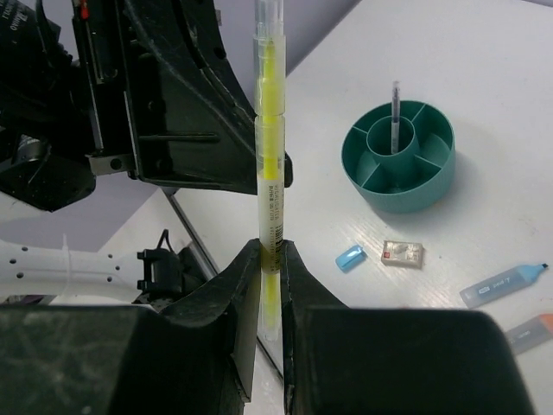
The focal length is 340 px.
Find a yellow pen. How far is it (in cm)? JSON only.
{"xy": [270, 55], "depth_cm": 9.4}
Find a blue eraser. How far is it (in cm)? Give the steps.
Location: (354, 255)
Endpoints: (338, 266), (362, 250)
Span in pixels = sqrt((362 - 338)^2 + (266 - 250)^2) = 29 px
True span: about 4.4 cm
Depth = focal length * true span / span in pixels = 340 * 4.4 / 29 = 51.6 cm
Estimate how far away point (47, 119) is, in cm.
17.9
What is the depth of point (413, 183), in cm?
49.4
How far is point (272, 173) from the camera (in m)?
0.12
